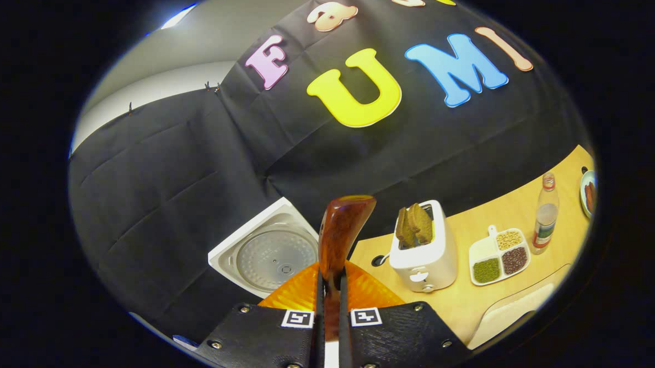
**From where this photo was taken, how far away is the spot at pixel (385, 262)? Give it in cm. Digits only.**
52.4

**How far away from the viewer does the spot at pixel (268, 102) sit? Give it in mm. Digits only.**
728

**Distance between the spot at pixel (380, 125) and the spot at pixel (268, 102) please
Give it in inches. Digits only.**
20.7

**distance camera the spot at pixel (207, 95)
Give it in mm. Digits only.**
860

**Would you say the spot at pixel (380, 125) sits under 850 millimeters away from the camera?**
Yep

